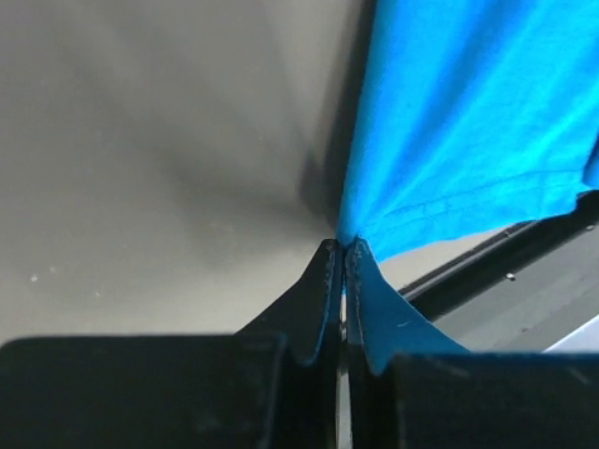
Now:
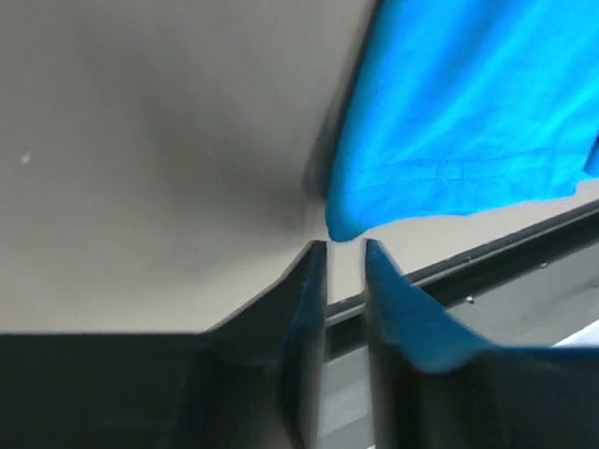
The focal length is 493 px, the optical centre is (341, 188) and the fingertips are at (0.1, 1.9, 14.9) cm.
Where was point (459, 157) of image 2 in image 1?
[443, 195]
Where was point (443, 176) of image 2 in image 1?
[429, 214]
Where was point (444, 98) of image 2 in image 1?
[427, 148]
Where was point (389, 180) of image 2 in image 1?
[378, 230]
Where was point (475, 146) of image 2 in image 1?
[457, 181]
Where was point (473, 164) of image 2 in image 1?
[456, 197]
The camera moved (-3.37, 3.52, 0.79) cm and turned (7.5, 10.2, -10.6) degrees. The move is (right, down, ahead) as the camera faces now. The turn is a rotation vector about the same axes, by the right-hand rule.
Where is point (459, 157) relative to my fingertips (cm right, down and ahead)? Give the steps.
In image 1: (443, 195)
Lens distortion: small
Corrected for the turn = (443, 195) rotated by (-7.5, -10.2, 10.6) degrees = (346, 270)
Shift in x = 346 - 459 = -113 px
Pixels from centre = 346 - 341 = 5 px
Depth = (focal length * move right - pixels from centre * move ahead) / shift = (493 * (-3.37) - 5 * 0.79) / (-113) = (-1661.41 - 3.95) / (-113) = -1665.36 / (-113) = 14.7 cm
Right of the camera = (x - centre x) * depth / focal length = (459 - 341) * 14.7 / 493 = 3.5 cm
Down from the camera = (y - centre y) * depth / focal length = (157 - 188) * 14.7 / 493 = -0.9 cm
From the fingertips = (right, down, depth) - fingertips = (3.5, -0.9, 14.7) - (0.1, 1.9, 14.9) = (3.4, -2.8, -0.2) cm
Between the fingers? no
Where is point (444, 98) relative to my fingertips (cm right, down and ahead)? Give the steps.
In image 1: (427, 148)
Lens distortion: small
Corrected for the turn = (427, 148) rotated by (-7.5, -10.2, 10.6) degrees = (339, 221)
Shift in y = 221 - 98 = 123 px
Pixels from centre = 221 - 188 = 33 px
Depth = (focal length * move down - pixels from centre * move ahead) / shift = (493 * 3.52 - 33 * 0.79) / 123 = (1735.36 - 26.07) / 123 = 1709.29 / 123 = 13.9 cm
Right of the camera = (x - centre x) * depth / focal length = (444 - 341) * 13.9 / 493 = 2.9 cm
Down from the camera = (y - centre y) * depth / focal length = (98 - 188) * 13.9 / 493 = -2.5 cm
From the fingertips = (right, down, depth) - fingertips = (2.9, -2.5, 13.9) - (0.1, 1.9, 14.9) = (2.8, -4.4, -1.0) cm
Between the fingers? no
